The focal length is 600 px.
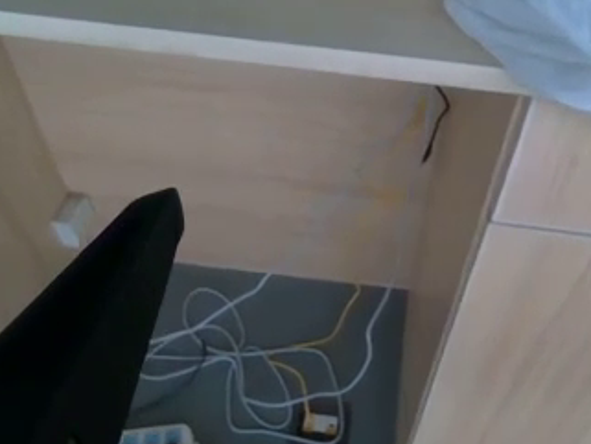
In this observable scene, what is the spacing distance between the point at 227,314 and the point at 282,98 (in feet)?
1.737

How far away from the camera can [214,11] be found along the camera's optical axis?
427 mm

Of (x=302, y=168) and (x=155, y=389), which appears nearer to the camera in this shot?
(x=302, y=168)

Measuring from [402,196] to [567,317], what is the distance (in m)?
0.598

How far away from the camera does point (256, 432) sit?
118.8cm

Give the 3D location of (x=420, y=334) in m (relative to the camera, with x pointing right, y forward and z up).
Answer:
(0.184, 0.881, -0.166)

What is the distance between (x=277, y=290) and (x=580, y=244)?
93.5 centimetres

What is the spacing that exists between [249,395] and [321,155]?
50.0cm

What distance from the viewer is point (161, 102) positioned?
1.079 meters

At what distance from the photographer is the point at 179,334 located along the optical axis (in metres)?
1.316

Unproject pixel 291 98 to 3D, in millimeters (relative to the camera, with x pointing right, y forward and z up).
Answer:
(-5, 1021, 204)

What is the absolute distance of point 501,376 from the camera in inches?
26.29

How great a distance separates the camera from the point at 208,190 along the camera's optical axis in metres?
1.225

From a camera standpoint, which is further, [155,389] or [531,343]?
[155,389]

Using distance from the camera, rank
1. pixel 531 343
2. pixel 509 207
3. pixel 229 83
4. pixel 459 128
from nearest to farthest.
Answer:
pixel 509 207 → pixel 531 343 → pixel 459 128 → pixel 229 83

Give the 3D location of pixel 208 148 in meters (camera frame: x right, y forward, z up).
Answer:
(-0.156, 1.139, 0.134)

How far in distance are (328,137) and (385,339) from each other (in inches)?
18.61

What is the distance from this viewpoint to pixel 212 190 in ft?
4.015

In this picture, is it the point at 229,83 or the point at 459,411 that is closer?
the point at 459,411

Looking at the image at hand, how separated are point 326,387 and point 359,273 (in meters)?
0.259

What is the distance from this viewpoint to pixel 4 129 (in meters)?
1.071

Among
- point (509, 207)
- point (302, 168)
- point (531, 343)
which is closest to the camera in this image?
point (509, 207)

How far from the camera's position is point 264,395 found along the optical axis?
4.026ft
